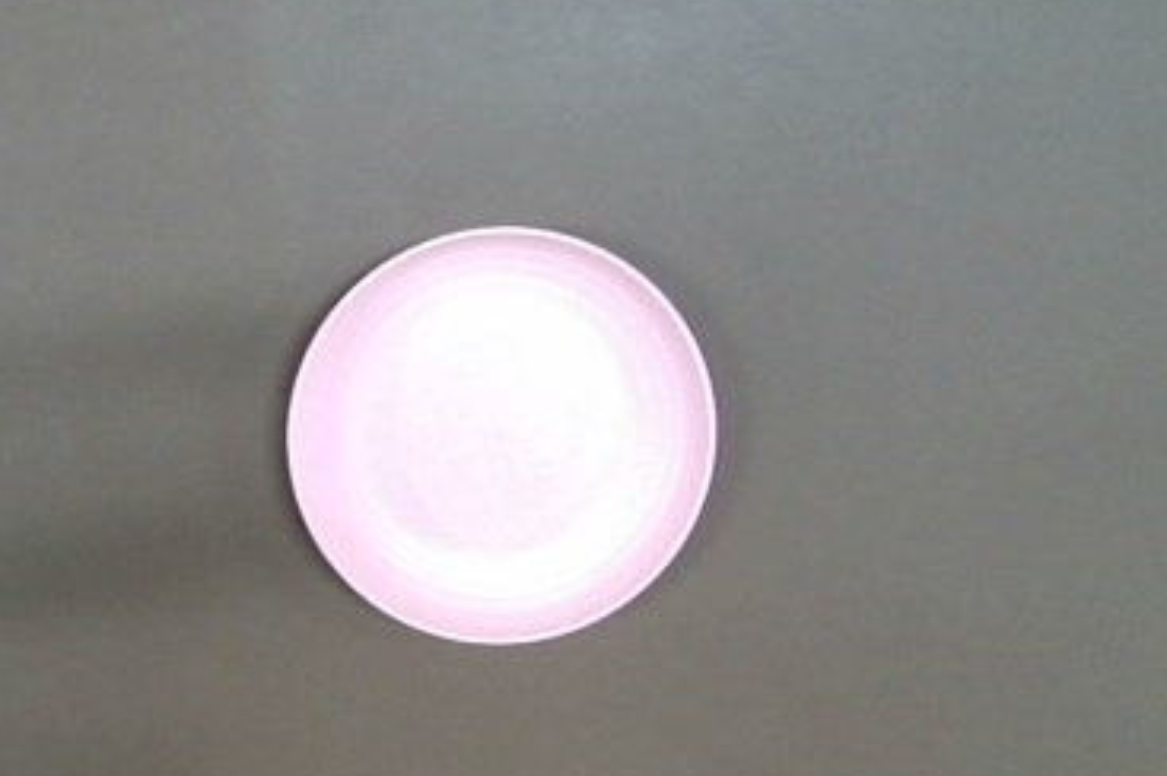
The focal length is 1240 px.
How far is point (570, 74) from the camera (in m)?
0.561
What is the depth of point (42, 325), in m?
0.581
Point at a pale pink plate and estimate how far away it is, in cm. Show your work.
Pixel: (500, 434)
Opposite edges: (287, 435), (717, 435)
Size in pixels = 717 - 287 = 430 px
True size ≈ 19.8 cm
Distance = focal length * true size / size in pixels = 1240 * 19.8 / 430 = 57.1 cm
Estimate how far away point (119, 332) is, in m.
0.582
